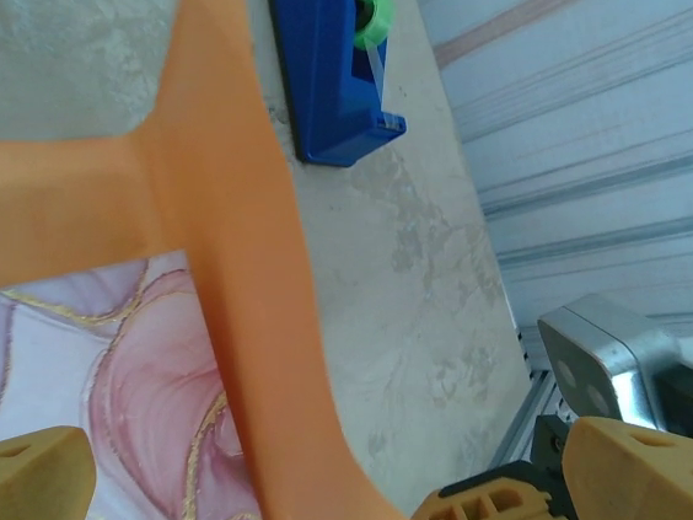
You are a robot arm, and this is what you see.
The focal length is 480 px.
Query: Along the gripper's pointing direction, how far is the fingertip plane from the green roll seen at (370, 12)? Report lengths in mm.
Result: Approx. 312 mm
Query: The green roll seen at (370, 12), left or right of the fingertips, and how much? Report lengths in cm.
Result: Right by 3.3 cm
